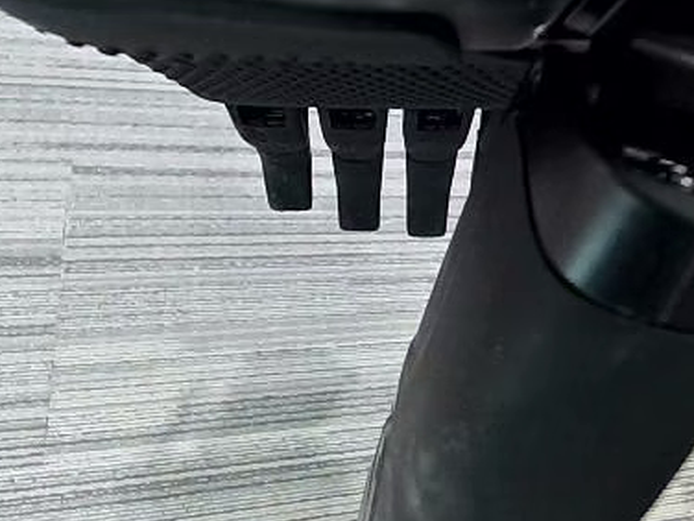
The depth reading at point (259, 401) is fifty-seven centimetres.
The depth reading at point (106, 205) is sixty-two centimetres.
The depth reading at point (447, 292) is seven centimetres.
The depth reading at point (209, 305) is fifty-nine centimetres.
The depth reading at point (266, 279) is sixty-one centimetres.
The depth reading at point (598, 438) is six centimetres.
